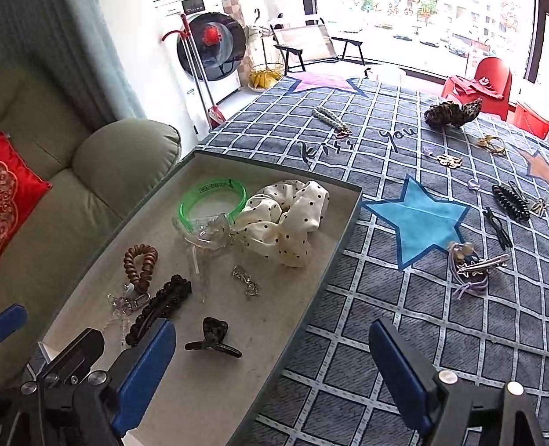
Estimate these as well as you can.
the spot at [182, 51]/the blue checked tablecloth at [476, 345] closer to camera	The blue checked tablecloth at [476, 345]
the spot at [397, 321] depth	19 centimeters
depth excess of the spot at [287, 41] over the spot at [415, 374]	131 centimeters
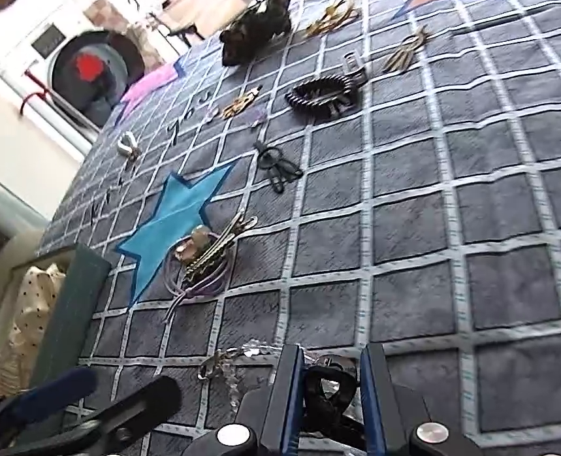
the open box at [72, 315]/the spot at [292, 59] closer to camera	The open box at [72, 315]
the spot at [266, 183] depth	26 centimeters
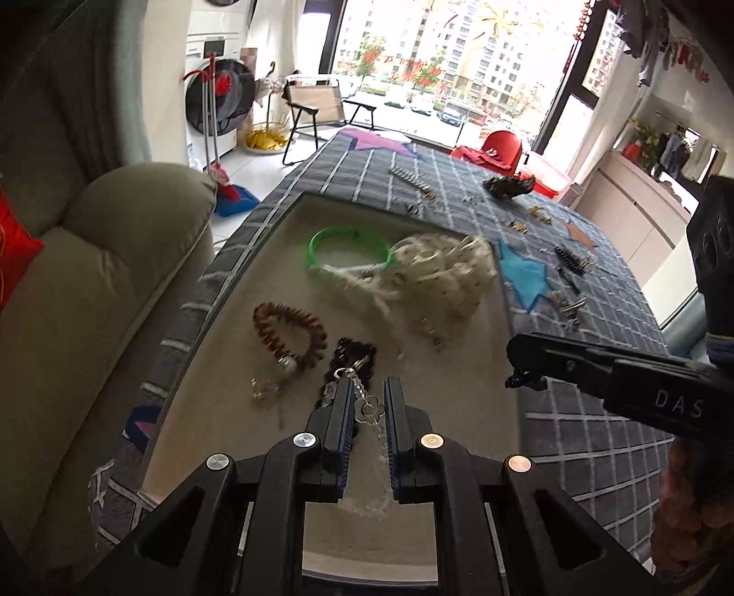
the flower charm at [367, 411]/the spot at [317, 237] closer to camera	The flower charm at [367, 411]
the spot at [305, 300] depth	22 centimeters
